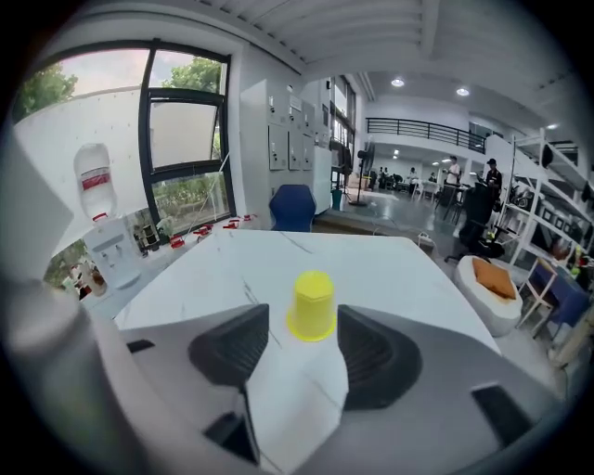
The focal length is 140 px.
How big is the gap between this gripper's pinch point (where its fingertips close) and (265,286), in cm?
16.6

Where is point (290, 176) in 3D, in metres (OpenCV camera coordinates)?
(-0.136, -0.678, 1.518)

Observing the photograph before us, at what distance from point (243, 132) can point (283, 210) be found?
0.969 metres

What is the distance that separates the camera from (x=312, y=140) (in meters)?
1.653

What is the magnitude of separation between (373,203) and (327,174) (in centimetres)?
165.7

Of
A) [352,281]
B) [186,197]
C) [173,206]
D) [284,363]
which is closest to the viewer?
[284,363]

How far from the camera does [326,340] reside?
0.164 metres

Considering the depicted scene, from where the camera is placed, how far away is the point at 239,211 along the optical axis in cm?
173.8

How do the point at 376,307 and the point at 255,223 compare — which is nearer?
the point at 376,307

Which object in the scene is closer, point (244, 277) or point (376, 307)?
point (376, 307)

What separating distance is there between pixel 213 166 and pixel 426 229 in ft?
10.468

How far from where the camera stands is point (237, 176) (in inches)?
59.80

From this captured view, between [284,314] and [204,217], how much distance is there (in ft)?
6.278

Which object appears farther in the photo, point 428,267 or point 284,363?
point 428,267

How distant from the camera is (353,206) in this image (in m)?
2.861

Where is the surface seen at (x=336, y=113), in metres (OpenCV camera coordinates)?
(1.070, -3.816, 3.464)

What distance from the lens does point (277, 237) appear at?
43.4cm

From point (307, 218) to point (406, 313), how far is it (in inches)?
46.45

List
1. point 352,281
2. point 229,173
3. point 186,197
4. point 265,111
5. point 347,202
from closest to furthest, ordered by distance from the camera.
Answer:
point 352,281 → point 265,111 → point 186,197 → point 229,173 → point 347,202

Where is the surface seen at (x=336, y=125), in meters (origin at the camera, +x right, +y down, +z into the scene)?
(1.079, -3.472, 3.658)

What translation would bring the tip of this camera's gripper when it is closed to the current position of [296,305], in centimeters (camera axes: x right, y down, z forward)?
(0.0, 3.0, 5.1)

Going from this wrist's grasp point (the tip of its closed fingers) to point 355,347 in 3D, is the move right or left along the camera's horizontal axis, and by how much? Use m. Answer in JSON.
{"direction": "right", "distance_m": 0.044}

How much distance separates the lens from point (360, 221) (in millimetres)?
2141

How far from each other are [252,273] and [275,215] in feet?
3.650

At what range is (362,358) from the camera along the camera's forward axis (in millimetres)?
69

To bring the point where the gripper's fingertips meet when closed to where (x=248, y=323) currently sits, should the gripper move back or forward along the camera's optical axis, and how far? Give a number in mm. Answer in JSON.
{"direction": "back", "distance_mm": 27}

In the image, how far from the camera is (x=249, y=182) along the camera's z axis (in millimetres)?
1431
